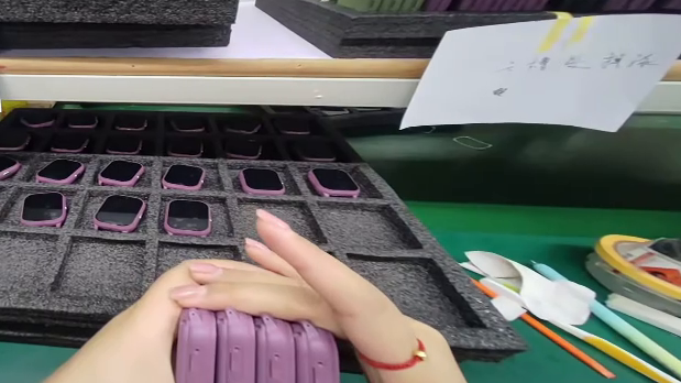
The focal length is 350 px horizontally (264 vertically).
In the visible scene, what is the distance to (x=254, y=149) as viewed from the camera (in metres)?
0.41

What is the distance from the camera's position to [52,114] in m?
0.36

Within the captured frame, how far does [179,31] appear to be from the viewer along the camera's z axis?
0.843 ft

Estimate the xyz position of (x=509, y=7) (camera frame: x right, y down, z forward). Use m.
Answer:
(0.109, -0.177, 0.340)

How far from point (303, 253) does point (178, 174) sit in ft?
0.76

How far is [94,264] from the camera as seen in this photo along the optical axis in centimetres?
22.5

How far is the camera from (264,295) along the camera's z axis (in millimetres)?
159

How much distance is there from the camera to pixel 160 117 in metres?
0.43

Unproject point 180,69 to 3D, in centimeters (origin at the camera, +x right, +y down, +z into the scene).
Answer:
(-10.4, -12.3, 24.8)

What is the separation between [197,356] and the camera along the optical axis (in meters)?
0.14

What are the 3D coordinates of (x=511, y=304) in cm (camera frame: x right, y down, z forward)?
(12.4, 12.6, 44.8)

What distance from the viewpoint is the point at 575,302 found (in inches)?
19.29

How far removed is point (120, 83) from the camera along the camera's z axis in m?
0.23
